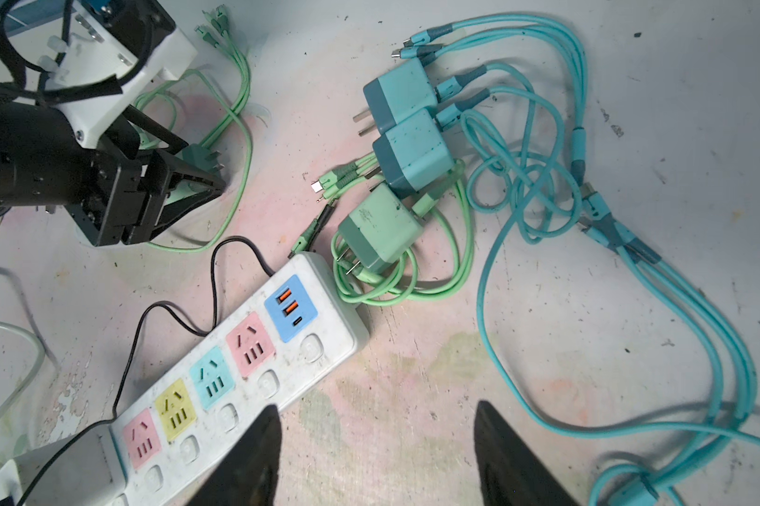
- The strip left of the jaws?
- yep
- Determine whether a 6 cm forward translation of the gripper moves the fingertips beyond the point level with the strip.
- nope
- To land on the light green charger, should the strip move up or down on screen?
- up
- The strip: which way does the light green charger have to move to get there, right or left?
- left
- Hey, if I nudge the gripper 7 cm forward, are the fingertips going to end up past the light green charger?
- nope
